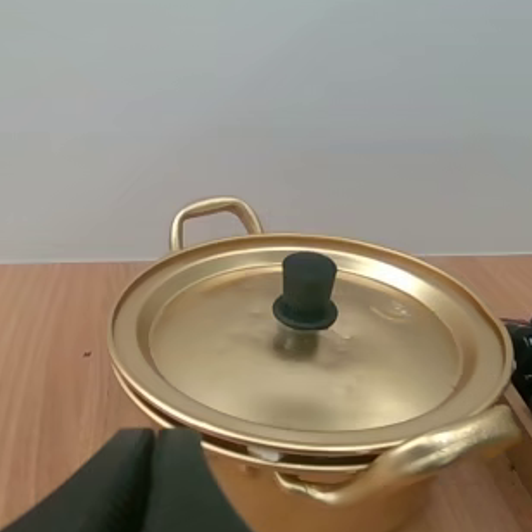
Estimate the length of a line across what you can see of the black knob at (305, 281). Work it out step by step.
Physical size ≈ 3.2 cm
Edges: (305, 253), (305, 329)
Size in the image = 329 − 253 = 76 px
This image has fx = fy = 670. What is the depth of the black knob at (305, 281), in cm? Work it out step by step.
Depth = focal length × physical size / size in the image = 670 × 3.2 / 76 = 28.2 cm
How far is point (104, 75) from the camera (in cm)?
42.7
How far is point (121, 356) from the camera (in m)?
0.267
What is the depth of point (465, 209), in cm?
49.5
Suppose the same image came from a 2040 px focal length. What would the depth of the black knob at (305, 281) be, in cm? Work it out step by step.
Depth = focal length × physical size / size in the image = 2040 × 3.2 / 76 = 85.9 cm
